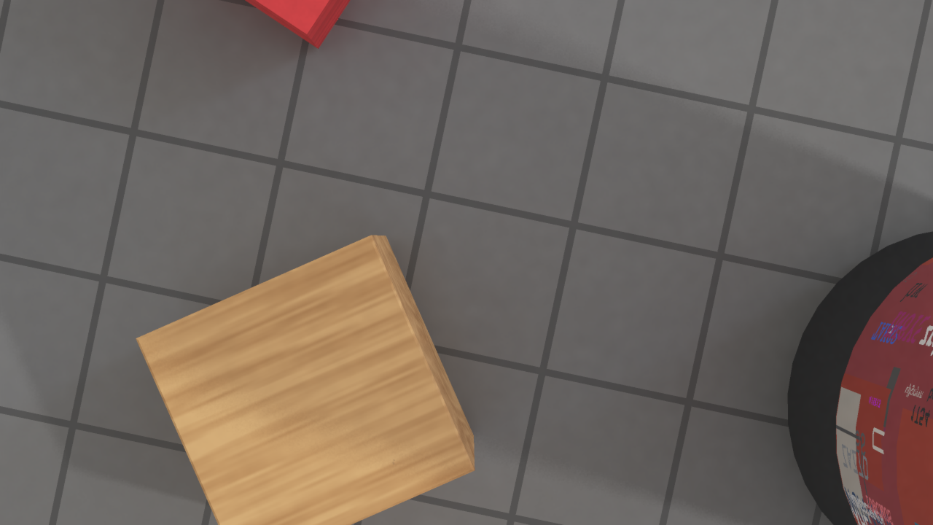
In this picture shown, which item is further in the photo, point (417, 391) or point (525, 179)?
point (525, 179)

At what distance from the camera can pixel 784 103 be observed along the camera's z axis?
301 mm

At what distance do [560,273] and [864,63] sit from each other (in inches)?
3.09

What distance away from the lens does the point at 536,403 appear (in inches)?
11.89

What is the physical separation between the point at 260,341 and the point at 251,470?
23 millimetres

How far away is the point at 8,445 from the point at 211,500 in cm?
7.0

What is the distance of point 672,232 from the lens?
0.989 ft

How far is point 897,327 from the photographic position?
24.4 cm

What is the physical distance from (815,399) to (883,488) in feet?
0.153

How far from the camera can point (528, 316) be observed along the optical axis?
0.302 m

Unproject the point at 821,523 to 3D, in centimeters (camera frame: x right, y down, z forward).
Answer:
(7.6, 5.6, 30.2)

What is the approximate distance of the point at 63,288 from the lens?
0.302 m

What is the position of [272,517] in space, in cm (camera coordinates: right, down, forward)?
(-3.5, 4.6, 25.6)

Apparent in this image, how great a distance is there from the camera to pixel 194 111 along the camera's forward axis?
11.85 inches

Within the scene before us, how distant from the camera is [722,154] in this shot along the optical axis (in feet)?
0.988

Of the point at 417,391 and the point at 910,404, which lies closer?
the point at 910,404

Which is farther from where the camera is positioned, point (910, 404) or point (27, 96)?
point (27, 96)
